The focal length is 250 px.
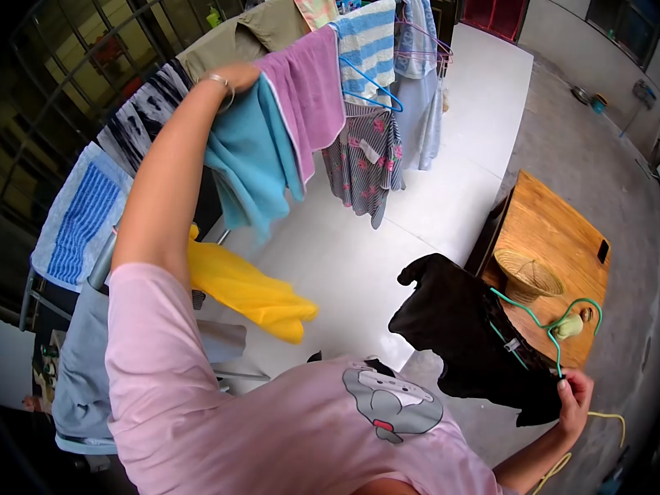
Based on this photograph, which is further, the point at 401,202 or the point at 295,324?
the point at 401,202

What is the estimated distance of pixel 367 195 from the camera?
101.2cm

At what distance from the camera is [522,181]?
1101 mm

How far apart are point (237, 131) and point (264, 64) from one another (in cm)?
13.7

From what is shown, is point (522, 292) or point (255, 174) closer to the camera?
point (255, 174)

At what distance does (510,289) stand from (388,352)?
0.920m

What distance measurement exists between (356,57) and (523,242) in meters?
1.184

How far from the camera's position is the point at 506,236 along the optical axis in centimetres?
107.2

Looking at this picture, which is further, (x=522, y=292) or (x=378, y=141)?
(x=522, y=292)

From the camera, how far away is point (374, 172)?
31.92 inches

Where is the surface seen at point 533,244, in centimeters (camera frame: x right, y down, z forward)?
(107.5, 0.0, 102.5)

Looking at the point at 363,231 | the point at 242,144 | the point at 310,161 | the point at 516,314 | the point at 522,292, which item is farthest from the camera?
the point at 363,231

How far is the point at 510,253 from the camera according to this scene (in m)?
1.014

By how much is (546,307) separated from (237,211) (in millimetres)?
1359

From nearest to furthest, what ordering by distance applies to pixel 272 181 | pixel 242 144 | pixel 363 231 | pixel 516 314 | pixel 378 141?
1. pixel 242 144
2. pixel 272 181
3. pixel 378 141
4. pixel 516 314
5. pixel 363 231

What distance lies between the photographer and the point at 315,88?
0.485 meters

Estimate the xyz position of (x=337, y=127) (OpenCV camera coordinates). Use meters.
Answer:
(0.019, -0.335, 0.653)

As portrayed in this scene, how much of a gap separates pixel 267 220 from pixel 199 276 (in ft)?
0.674

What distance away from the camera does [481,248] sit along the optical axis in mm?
1344

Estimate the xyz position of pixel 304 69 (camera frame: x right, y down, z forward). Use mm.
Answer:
(-57, -354, 415)

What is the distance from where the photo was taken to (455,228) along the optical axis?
163.4 centimetres

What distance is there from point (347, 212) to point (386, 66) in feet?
3.505

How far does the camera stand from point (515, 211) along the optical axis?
1.084 meters
